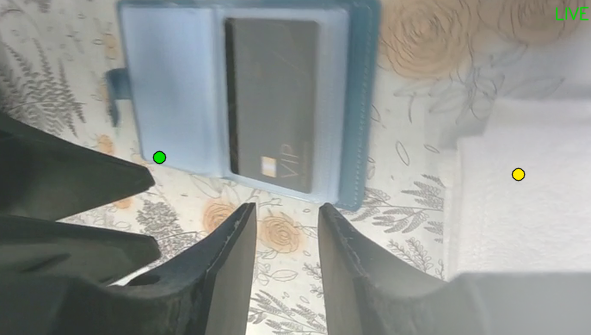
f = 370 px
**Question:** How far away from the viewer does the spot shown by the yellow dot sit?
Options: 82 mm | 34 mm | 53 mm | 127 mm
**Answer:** 127 mm

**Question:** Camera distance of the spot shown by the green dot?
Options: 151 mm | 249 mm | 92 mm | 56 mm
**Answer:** 249 mm

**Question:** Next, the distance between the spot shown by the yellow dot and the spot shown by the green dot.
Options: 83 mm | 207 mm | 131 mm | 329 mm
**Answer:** 207 mm

